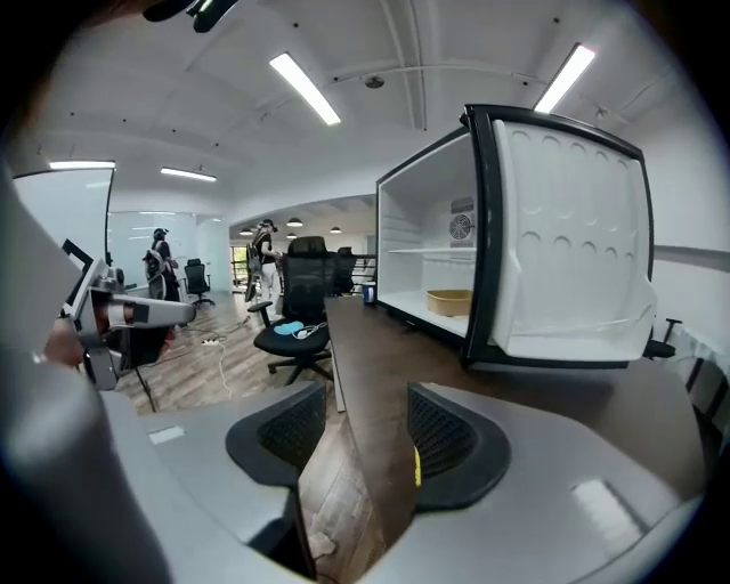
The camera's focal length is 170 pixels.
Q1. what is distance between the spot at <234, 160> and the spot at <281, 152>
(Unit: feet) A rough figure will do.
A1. Best guess: 4 feet.

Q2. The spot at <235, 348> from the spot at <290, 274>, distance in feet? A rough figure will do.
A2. Somewhere around 4 feet.

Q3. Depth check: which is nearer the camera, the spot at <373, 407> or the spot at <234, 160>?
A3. The spot at <373, 407>, it seems.

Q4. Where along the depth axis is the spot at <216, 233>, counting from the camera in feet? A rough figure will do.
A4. That's 13 feet.

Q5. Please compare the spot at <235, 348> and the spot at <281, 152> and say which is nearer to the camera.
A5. Looks like the spot at <235, 348>.

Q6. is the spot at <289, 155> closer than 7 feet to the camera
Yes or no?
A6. No.

